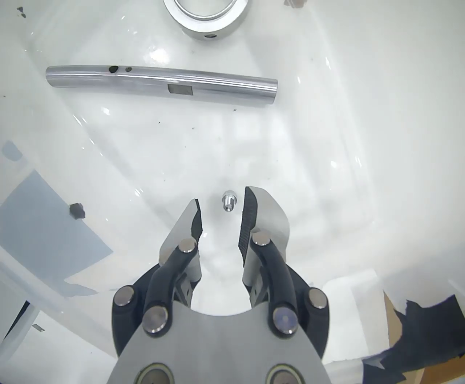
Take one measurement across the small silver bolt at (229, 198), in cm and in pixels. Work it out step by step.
True size ~ 1.8 cm
Edge pixels: (229, 190), (229, 211)
Size in the image = 211 - 190 = 21 px
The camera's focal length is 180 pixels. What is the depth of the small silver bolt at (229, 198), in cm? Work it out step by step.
Depth = focal length * true size / size in the image = 180 * 1.8 / 21 = 15.4 cm
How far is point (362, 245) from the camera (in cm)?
17.2
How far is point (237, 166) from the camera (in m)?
0.143
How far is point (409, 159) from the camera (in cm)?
13.0
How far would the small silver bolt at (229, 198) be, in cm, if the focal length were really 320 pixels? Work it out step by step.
Depth = focal length * true size / size in the image = 320 * 1.8 / 21 = 27.4 cm
